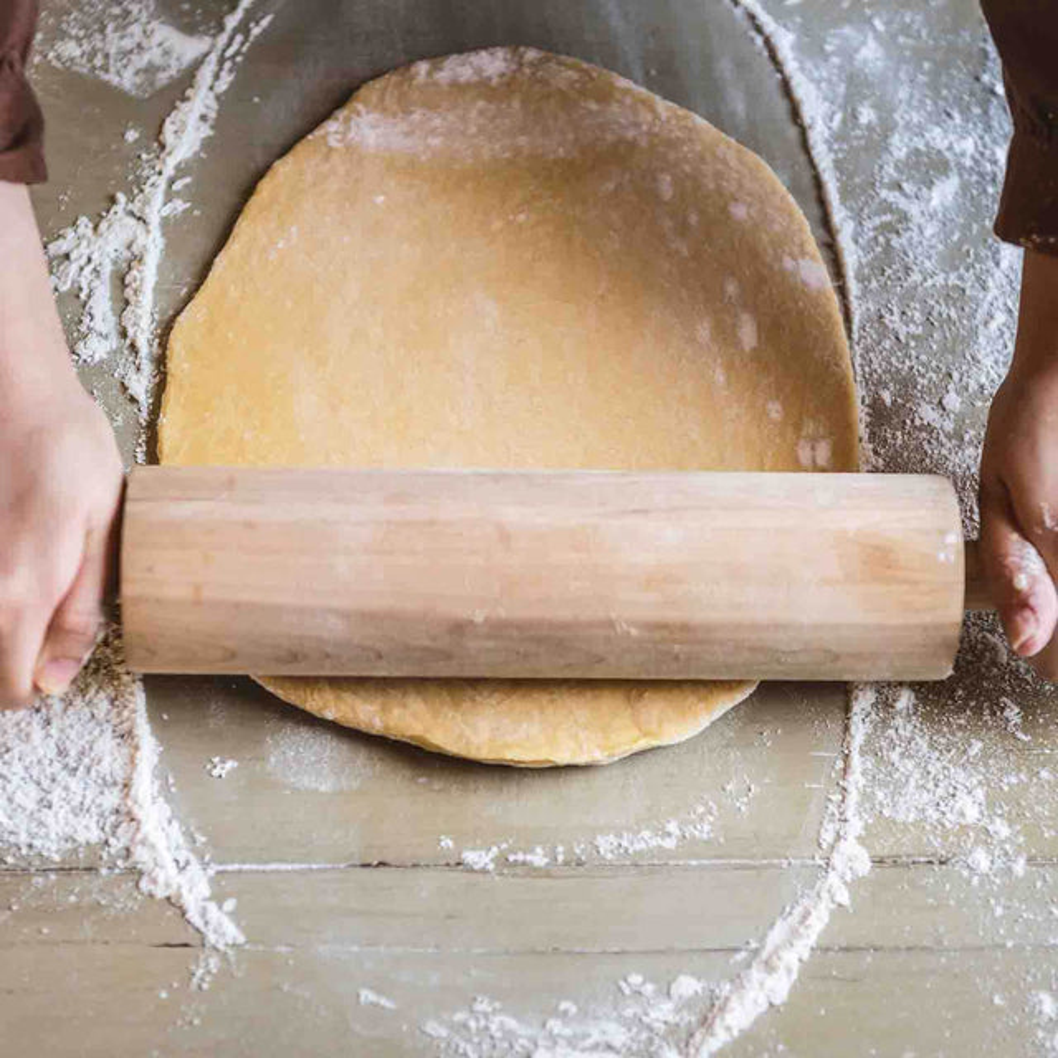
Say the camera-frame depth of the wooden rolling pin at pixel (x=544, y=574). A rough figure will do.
About 0.51 meters
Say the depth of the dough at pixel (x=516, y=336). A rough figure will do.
About 0.59 meters
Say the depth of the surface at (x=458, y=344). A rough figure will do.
About 0.58 meters
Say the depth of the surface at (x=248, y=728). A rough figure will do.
About 0.57 meters
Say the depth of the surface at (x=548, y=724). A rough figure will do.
About 0.55 meters
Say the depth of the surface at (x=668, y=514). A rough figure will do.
About 0.52 meters
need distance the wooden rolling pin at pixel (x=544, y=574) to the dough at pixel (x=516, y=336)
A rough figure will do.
About 0.11 meters
